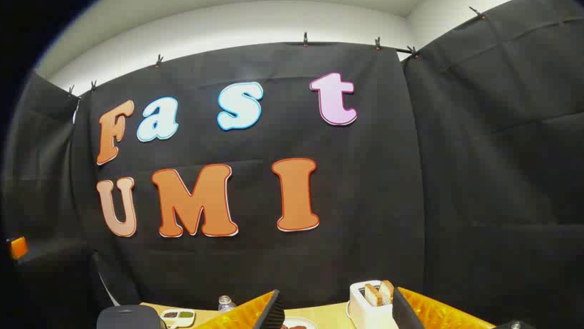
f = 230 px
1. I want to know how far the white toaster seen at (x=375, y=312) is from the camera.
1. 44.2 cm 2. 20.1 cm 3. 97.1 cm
1. 44.2 cm
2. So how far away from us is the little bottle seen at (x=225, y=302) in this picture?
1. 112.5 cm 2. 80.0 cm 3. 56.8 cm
3. 56.8 cm
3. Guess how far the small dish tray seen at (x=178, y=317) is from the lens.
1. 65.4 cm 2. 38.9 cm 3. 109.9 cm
1. 65.4 cm
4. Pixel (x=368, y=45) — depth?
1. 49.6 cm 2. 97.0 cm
2. 97.0 cm
